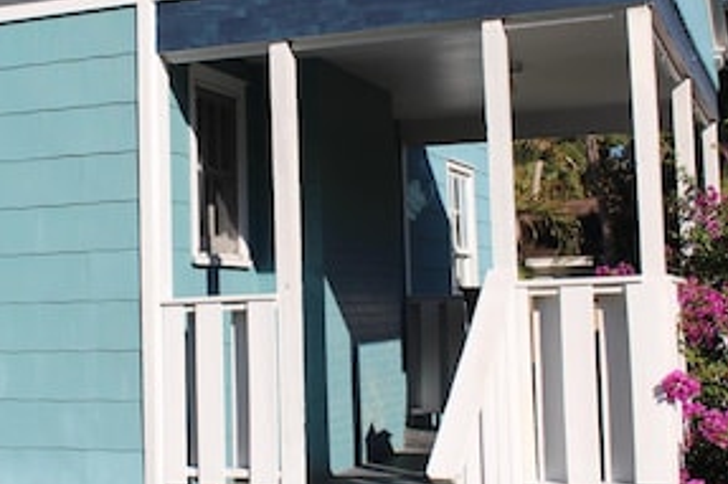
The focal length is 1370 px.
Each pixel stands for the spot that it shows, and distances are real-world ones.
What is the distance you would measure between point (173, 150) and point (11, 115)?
0.93 m

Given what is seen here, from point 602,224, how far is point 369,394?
9716mm

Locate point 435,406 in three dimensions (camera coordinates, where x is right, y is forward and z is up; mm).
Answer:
(530, 10485, -1240)

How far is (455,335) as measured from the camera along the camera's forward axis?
10.5m

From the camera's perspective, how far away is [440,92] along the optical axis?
404 inches

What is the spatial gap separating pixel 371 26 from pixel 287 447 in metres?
2.11

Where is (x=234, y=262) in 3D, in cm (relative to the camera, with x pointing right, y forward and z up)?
(-78, 830, -12)

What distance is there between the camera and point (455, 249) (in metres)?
13.0

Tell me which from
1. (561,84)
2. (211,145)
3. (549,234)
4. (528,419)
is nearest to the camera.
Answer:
(528,419)

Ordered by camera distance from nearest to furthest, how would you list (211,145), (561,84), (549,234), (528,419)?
1. (528,419)
2. (211,145)
3. (561,84)
4. (549,234)

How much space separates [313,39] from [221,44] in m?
0.51

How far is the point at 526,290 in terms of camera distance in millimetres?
6376

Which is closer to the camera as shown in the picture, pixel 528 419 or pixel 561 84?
pixel 528 419

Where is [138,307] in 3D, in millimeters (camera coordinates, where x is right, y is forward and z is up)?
(-1176, 7117, -343)

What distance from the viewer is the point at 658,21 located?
6858 millimetres

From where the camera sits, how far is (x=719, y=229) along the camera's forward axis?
7.14 meters

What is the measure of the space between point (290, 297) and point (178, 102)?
145 centimetres

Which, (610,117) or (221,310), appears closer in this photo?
(221,310)

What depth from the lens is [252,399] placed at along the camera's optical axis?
6.78 m

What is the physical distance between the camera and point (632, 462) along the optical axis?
6.26 metres

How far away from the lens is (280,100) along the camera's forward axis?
691 centimetres

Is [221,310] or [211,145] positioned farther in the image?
[211,145]

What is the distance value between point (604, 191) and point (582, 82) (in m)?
9.74
